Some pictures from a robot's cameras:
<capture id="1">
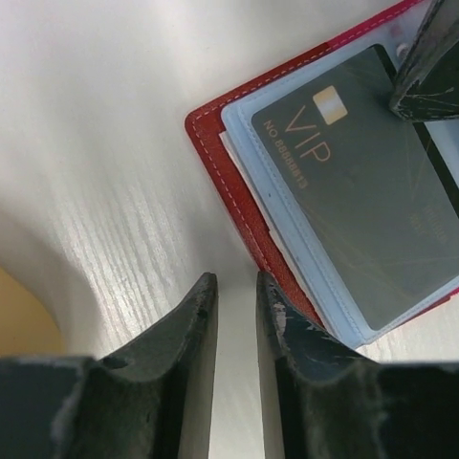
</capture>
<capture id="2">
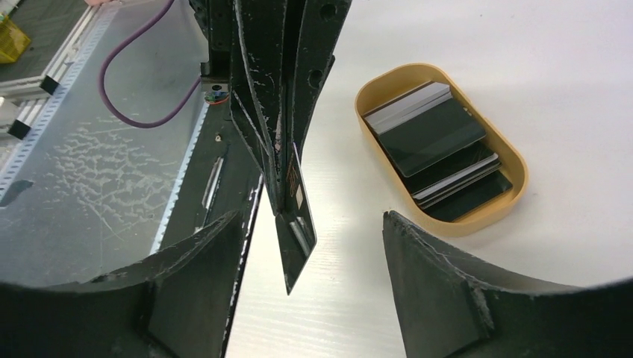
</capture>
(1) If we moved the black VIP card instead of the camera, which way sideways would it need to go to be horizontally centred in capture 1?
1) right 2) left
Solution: 2
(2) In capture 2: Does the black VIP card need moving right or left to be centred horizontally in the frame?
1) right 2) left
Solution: 2
